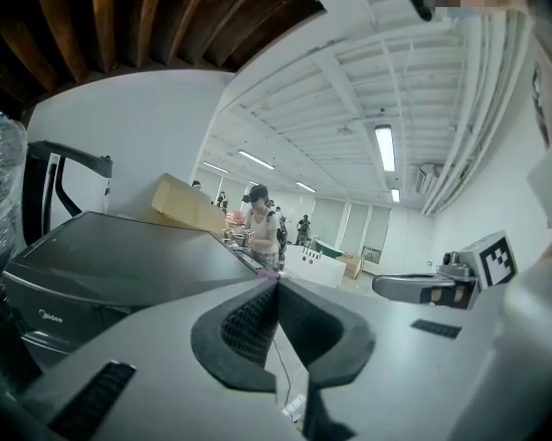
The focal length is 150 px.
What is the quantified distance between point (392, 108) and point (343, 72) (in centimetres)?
77.6

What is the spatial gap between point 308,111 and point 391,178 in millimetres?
2729

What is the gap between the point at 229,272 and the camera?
16.27 inches

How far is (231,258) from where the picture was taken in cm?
52.7

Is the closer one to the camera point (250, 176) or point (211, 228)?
point (211, 228)

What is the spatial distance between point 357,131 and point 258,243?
2.109 metres

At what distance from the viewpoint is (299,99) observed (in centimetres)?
167.2

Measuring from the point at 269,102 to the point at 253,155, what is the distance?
189.7 cm

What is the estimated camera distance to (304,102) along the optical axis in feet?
5.653

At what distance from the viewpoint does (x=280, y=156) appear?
12.467 ft

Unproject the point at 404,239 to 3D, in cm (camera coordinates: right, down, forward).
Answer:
(428.1, 71.7, 421.2)

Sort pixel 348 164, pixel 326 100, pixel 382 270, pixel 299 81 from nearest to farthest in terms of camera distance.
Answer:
1. pixel 299 81
2. pixel 326 100
3. pixel 348 164
4. pixel 382 270

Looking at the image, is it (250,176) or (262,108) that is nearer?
(262,108)

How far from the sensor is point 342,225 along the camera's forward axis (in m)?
5.020

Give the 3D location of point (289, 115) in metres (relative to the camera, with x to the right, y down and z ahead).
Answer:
(0.216, -1.677, 2.080)

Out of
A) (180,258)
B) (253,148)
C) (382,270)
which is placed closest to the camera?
(180,258)

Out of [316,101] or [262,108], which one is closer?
[316,101]

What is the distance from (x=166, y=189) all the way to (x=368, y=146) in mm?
2580

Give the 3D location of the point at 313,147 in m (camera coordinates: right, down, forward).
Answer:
(0.796, -1.544, 2.937)

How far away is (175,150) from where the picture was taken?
121.2 centimetres

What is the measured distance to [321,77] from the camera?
1.219 metres

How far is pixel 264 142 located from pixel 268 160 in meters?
1.002

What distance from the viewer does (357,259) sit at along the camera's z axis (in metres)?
4.360
